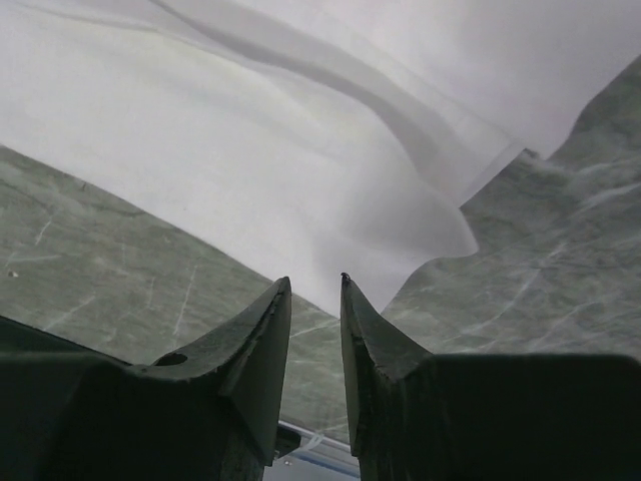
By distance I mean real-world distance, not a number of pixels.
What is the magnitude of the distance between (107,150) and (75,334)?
0.673 feet

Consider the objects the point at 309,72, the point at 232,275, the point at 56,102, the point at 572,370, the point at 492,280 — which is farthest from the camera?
the point at 232,275

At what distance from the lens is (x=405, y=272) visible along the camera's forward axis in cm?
20.9

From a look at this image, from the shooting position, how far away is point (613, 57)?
0.126 meters

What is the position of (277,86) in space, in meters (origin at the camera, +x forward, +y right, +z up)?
(0.150, -0.019, 0.058)

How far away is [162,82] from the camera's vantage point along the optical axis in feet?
0.509

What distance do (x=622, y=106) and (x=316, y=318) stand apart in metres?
0.185

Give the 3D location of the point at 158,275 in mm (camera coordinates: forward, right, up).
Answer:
(243, -105, -23)

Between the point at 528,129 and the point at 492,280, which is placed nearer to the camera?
the point at 528,129

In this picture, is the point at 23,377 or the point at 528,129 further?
the point at 528,129

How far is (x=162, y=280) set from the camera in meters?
0.247

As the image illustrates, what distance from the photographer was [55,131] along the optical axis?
179 millimetres

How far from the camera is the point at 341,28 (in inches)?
5.21

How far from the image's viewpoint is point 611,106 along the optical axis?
137 mm

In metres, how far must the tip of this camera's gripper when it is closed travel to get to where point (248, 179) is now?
0.064

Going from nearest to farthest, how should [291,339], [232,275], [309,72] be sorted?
[309,72], [232,275], [291,339]

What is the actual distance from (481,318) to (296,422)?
0.227m

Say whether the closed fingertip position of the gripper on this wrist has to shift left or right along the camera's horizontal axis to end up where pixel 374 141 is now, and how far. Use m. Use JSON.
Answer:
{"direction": "right", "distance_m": 0.024}

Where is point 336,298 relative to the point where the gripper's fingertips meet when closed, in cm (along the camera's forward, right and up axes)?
(8.3, 1.0, -1.7)

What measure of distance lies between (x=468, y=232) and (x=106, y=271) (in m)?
0.218

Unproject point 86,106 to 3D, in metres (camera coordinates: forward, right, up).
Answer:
(0.168, -0.104, 0.057)

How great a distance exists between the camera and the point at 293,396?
1.095 ft

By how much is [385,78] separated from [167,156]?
0.339ft

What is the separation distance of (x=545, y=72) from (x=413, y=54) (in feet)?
0.148

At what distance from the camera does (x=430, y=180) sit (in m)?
0.169

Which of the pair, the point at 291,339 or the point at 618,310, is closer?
the point at 618,310

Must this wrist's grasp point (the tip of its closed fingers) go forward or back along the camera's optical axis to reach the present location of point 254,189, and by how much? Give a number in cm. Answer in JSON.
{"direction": "forward", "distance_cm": 3.7}
